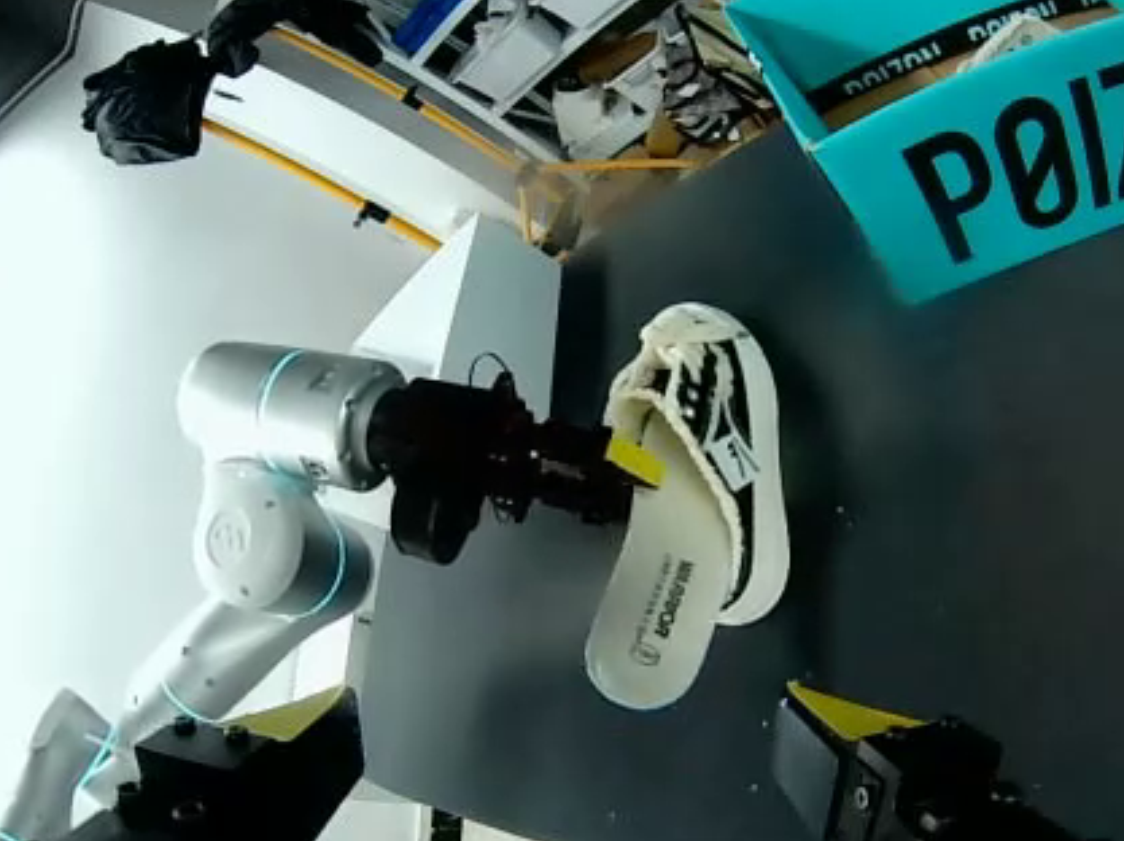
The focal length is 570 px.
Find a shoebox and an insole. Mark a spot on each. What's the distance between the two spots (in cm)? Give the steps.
Shoebox: pixel (966, 173), depth ≈ 22.0 cm
Insole: pixel (650, 637), depth ≈ 30.4 cm
Gap across the image ≈ 31.2 cm
Depth gap = 30.4 − 22.0 = 8.4 cm
Total distance = √(gap across the image² + depth gap²) = √(31.2² + 8.4²) = 32.3 cm
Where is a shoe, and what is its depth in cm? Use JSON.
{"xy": [704, 376], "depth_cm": 36.8}
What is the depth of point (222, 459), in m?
0.379
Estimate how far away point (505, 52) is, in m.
1.647
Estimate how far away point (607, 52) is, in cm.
190.3
